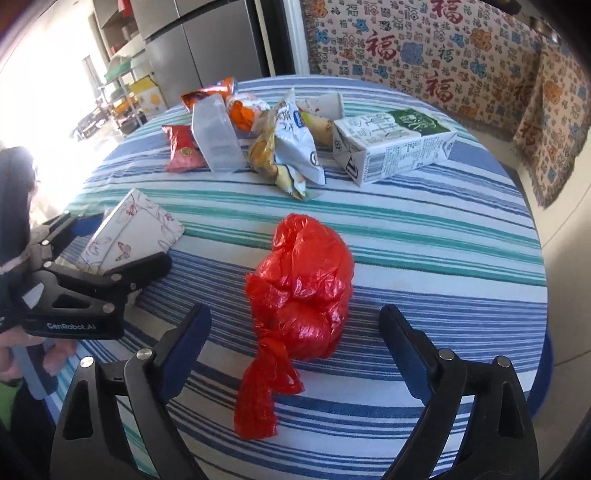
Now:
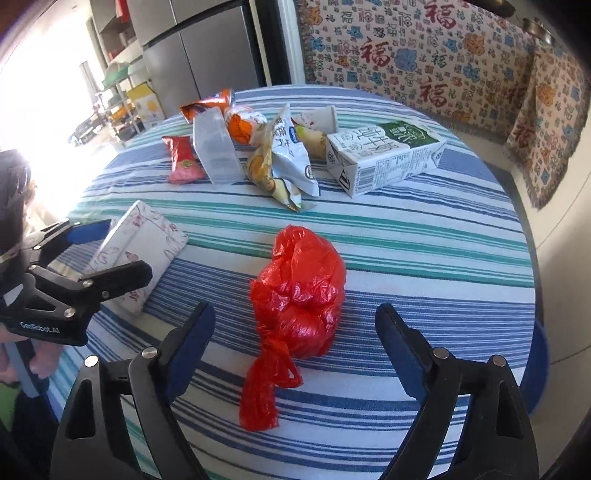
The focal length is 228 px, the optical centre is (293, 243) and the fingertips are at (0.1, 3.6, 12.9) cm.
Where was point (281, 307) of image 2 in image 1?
[281, 304]
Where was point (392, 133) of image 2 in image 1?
[401, 121]
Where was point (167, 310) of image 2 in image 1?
[163, 306]
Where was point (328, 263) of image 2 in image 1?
[334, 255]
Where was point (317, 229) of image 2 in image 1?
[322, 218]
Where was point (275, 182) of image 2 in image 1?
[278, 168]
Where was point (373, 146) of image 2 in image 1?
[383, 133]
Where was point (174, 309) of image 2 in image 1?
[171, 305]
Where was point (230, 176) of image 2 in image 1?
[230, 164]
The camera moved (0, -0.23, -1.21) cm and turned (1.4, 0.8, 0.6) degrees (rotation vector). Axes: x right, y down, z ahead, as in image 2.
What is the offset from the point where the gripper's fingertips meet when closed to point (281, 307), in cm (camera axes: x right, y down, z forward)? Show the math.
In image 1: (281, 304)
Lens distortion: small
Corrected for the turn = (281, 304) rotated by (-1.4, -0.8, -0.6) degrees = (278, 310)
Disparity in x = 278 - 281 = -3 px, too small to triangulate
Estimated depth ≈ 9.9 cm
Right of the camera = (x - centre x) * depth / focal length = (281 - 293) * 9.9 / 228 = -0.5 cm
Down from the camera = (y - centre y) * depth / focal length = (307 - 243) * 9.9 / 228 = 2.8 cm
Offset = (right, down, depth) - fingertips = (-0.5, 2.8, 9.9) - (0.1, 3.6, 12.9) = (-0.6, -0.8, -3.0) cm
Would the fingertips close on that exact spot? maybe
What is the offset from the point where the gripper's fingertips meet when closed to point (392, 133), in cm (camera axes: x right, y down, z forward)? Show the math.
In image 1: (401, 121)
Lens distortion: too large to triangulate
Estimated depth ≈ 16.9 cm
Right of the camera ≈ 8.6 cm
Down from the camera ≈ -9.6 cm
Offset = (right, down, depth) - fingertips = (8.6, -9.6, 16.9) - (0.1, 3.6, 12.9) = (8.5, -13.2, 4.0) cm
Would the fingertips close on that exact spot? no
